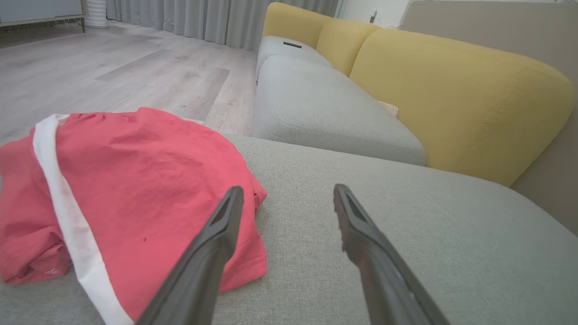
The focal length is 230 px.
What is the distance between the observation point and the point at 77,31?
86.71 inches

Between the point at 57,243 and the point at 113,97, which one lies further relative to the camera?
the point at 113,97

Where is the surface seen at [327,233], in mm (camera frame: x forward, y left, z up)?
(279, -47, -87)

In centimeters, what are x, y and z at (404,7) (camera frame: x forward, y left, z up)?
(168.6, -84.0, 112.5)

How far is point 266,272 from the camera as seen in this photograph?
20.9 cm

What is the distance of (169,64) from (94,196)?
217.2 centimetres

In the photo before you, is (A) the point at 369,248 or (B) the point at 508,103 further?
(B) the point at 508,103

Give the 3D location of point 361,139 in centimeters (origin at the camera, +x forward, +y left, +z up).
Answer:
(71.4, -22.1, 6.9)

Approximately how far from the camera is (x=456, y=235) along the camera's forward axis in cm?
33.5

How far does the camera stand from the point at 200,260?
0.066 meters

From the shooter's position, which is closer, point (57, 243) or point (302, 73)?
point (57, 243)

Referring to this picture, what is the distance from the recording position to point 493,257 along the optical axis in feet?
1.035

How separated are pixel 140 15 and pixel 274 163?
3949 mm

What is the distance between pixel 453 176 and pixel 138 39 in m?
3.140

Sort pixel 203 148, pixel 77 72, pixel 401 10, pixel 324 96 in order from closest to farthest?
pixel 203 148 → pixel 324 96 → pixel 77 72 → pixel 401 10

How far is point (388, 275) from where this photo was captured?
6.2 cm

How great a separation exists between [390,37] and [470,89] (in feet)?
2.350

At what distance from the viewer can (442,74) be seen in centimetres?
84.3

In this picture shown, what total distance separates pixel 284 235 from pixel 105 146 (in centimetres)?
20.0

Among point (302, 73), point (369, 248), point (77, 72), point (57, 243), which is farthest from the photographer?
point (77, 72)

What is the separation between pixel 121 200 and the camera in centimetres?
20.5

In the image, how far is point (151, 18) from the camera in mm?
3160

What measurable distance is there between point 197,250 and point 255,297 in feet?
0.531
